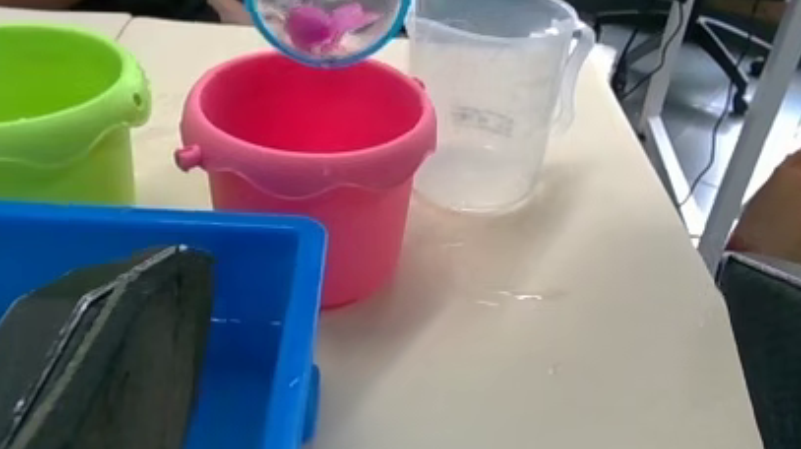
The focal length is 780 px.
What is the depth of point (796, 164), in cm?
140.2
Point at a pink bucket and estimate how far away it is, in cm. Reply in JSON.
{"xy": [325, 132], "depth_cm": 39.2}
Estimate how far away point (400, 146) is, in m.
0.320
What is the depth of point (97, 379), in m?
0.063
